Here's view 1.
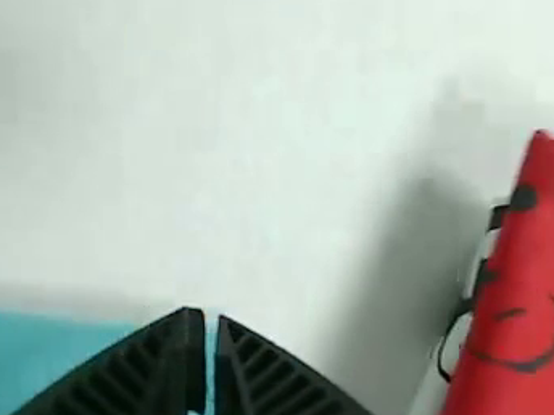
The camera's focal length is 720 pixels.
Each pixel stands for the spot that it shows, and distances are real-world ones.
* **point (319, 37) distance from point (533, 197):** 8.2 centimeters
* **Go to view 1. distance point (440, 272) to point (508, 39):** 7.8 centimeters
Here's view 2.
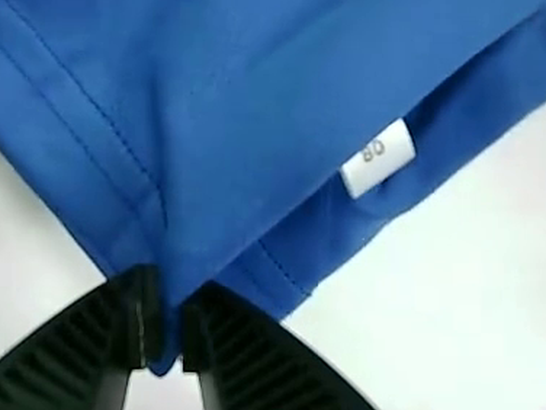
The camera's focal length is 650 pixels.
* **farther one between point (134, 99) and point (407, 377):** point (407, 377)
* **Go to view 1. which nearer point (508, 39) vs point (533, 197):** point (533, 197)
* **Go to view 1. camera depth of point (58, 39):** 22.0 centimeters
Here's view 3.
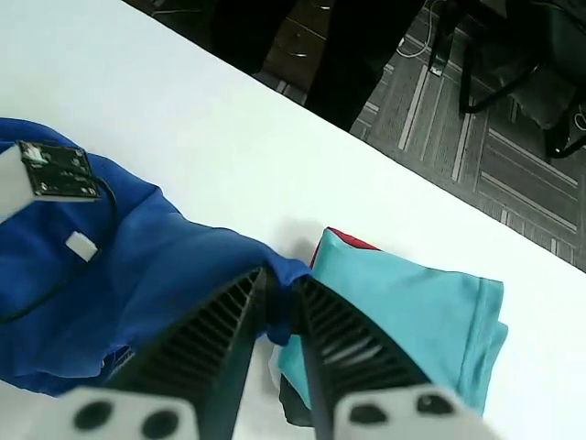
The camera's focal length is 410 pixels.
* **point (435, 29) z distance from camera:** 172.7 centimeters
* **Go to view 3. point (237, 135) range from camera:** 42.9 centimeters
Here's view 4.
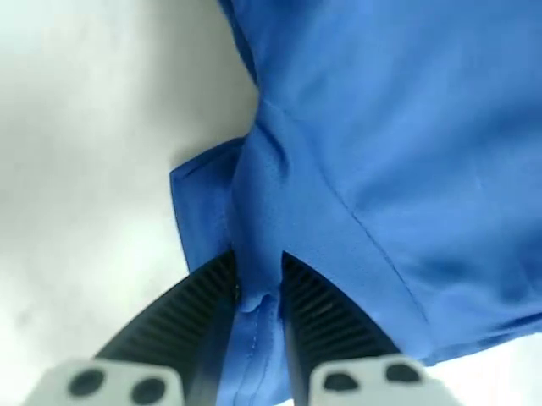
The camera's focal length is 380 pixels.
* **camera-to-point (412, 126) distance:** 15.0 centimeters
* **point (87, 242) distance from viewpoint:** 15.6 centimeters
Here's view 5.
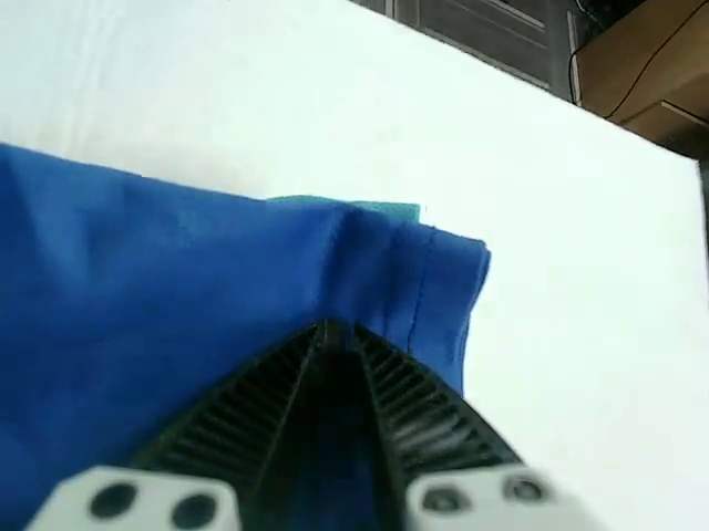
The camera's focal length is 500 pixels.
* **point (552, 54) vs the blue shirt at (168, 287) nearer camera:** the blue shirt at (168, 287)
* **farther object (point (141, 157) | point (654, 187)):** point (654, 187)
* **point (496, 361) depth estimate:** 23.0 centimeters
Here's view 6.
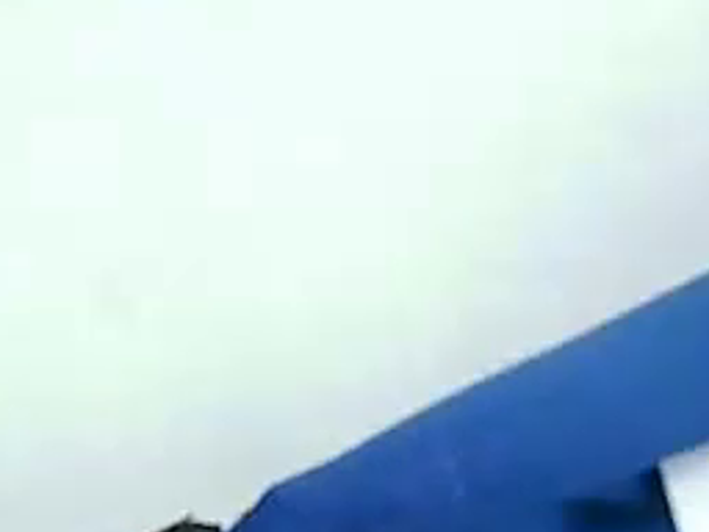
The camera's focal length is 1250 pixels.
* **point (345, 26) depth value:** 43.8 centimeters
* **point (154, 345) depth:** 42.3 centimeters
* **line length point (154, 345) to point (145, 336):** 0.5 centimeters
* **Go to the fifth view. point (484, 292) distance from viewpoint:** 23.7 centimeters
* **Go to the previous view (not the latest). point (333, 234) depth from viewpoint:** 16.5 centimeters
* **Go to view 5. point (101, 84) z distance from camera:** 18.1 centimeters
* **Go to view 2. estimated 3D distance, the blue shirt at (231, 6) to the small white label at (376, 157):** 4.7 centimeters
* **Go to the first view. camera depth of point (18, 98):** 21.8 centimeters
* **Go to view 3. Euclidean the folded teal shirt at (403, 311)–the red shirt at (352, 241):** 7.4 centimeters
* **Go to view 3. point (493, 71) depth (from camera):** 169.2 centimeters
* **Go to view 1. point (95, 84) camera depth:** 22.1 centimeters
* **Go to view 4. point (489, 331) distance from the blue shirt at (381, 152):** 10.2 centimeters
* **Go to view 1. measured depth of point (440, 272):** 23.2 centimeters
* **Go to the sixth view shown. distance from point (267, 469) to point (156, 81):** 15.9 centimeters
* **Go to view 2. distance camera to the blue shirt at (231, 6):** 14.4 centimeters
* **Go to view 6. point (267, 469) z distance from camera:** 38.6 centimeters
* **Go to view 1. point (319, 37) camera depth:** 23.0 centimeters
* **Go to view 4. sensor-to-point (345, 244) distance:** 16.1 centimeters
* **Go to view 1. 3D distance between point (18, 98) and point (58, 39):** 2.2 centimeters
